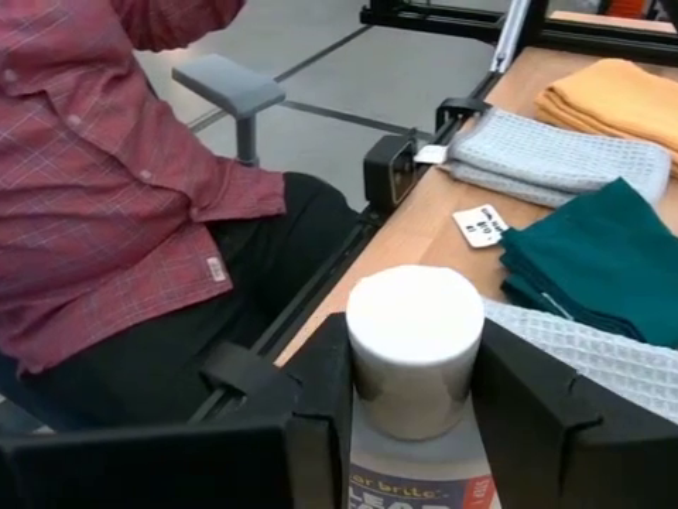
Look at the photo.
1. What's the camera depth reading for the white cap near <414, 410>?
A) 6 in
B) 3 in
B
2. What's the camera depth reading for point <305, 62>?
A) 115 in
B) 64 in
A
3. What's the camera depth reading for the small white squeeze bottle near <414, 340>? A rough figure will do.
3 in
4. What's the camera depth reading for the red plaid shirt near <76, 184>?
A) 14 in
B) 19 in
B
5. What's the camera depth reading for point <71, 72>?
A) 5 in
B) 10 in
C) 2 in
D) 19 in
D
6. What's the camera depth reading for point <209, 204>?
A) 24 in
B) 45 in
A
